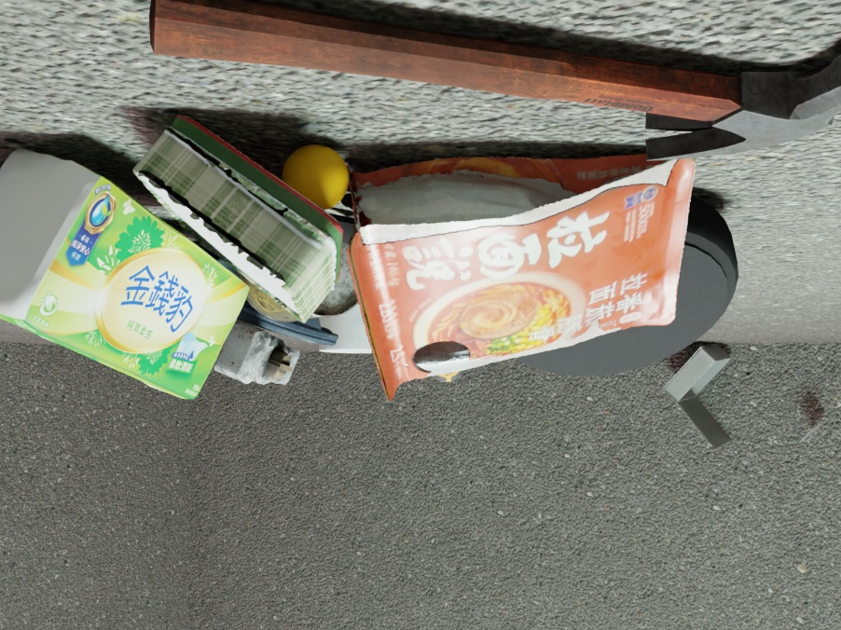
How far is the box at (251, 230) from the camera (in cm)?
55.4
